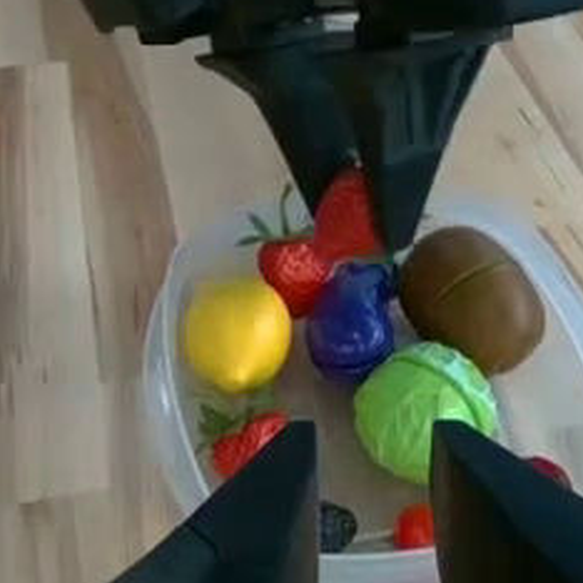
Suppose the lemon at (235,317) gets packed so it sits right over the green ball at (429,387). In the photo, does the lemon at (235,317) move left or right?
right

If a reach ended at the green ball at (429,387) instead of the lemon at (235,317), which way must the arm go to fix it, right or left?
left

